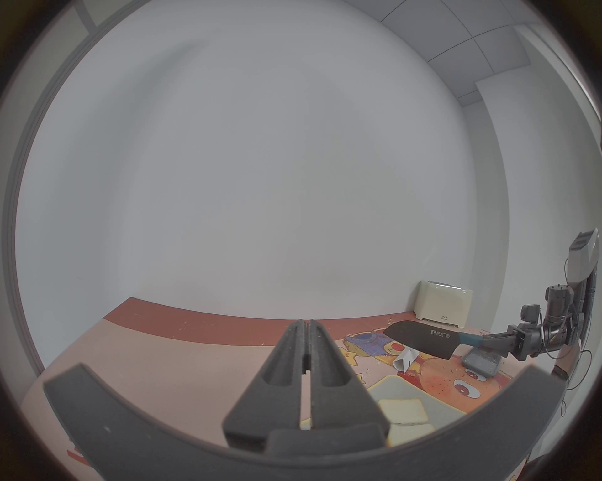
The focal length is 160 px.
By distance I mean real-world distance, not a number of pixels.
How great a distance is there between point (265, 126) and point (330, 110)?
0.776ft

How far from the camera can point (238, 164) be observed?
359 mm

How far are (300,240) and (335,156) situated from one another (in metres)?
0.277

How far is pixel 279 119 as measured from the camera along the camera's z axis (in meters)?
0.387

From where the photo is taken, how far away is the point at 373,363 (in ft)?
0.894

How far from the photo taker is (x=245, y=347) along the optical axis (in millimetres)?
268

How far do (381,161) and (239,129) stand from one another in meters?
0.486

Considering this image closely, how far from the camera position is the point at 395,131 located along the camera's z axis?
55.8cm

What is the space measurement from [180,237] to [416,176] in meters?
0.891

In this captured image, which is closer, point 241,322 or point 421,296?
point 241,322

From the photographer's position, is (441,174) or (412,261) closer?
(412,261)

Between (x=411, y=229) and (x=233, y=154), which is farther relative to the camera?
(x=411, y=229)

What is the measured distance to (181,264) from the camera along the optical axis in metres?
0.323

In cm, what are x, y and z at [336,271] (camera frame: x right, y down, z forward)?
(10.0, 8.9, 47.4)

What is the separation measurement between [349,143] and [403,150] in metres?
0.308

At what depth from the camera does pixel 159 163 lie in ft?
0.941

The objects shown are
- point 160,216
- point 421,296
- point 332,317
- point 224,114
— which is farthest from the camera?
point 421,296

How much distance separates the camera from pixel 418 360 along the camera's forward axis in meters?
0.275

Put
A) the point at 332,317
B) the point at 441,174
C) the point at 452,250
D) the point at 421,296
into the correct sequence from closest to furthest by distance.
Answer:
the point at 332,317, the point at 421,296, the point at 441,174, the point at 452,250

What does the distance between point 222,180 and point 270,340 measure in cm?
37.5

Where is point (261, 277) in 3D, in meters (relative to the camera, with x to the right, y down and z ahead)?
(-0.103, 0.092, 0.394)

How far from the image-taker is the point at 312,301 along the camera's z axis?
0.450m

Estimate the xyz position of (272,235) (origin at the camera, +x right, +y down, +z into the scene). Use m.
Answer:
(-0.073, -0.012, 0.400)
